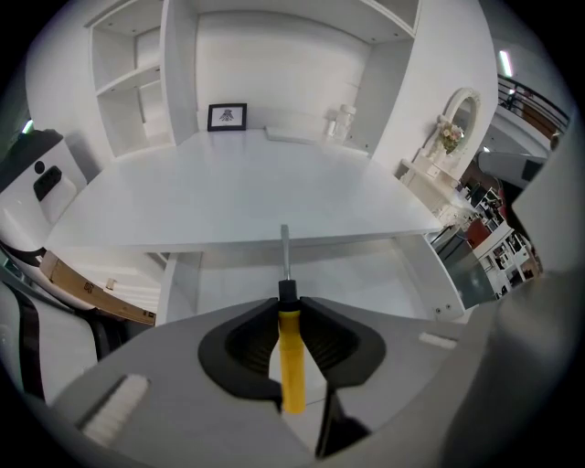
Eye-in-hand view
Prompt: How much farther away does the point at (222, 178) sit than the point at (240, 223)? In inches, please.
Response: 2.2

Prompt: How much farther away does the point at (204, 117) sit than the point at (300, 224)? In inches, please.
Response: 9.7

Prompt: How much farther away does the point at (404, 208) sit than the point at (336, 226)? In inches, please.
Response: 2.9

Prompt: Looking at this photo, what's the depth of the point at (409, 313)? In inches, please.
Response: 8.9

